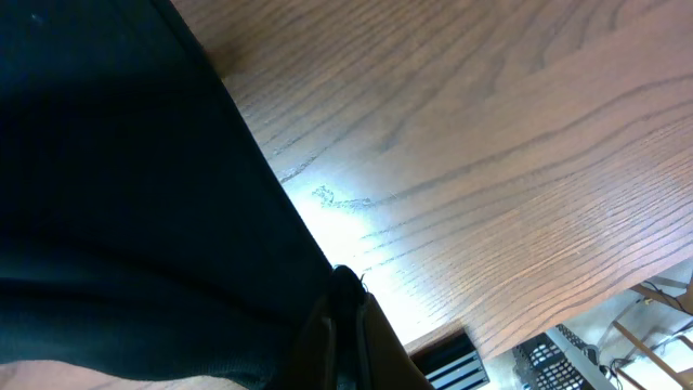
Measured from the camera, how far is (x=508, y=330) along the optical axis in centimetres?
34.3

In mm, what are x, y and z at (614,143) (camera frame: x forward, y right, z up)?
(267, 208, 38)

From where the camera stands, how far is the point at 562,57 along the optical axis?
0.743 feet

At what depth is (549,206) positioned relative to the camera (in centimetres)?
28.1

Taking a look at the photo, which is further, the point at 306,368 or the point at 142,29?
the point at 142,29

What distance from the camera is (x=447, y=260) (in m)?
0.283

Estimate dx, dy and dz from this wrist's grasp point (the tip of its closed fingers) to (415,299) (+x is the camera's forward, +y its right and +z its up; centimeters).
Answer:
(20.0, 6.1, -5.4)

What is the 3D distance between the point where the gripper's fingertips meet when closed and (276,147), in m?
0.138

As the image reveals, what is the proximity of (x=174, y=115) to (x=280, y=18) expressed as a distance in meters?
0.076

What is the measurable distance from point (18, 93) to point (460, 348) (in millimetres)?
366

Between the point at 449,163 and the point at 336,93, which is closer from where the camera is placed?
the point at 336,93

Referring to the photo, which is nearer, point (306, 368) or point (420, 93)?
point (306, 368)

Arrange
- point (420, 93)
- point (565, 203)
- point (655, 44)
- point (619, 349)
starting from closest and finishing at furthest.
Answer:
point (420, 93) → point (655, 44) → point (565, 203) → point (619, 349)

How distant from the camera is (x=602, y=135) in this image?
262mm

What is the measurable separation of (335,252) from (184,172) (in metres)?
0.116

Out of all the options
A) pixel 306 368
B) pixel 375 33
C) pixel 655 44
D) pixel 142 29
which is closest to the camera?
pixel 306 368

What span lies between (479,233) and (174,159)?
0.223 m

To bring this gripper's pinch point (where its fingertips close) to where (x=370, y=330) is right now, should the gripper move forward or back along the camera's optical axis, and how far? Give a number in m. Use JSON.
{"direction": "back", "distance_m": 0.023}

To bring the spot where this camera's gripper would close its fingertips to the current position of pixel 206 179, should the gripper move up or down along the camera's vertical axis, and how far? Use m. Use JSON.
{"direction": "up", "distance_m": 0.043}

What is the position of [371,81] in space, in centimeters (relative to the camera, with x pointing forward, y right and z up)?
(20.6, 1.7, 6.5)

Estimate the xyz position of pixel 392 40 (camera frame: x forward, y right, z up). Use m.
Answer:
(0.199, 0.028, 0.086)

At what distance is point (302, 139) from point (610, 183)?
0.255 meters

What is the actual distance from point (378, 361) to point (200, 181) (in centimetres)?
16.8

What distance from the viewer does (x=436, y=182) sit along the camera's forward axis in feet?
0.812

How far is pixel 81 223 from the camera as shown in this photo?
0.635 ft

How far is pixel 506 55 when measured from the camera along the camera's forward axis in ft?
0.712

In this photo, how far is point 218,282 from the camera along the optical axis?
8.50 inches
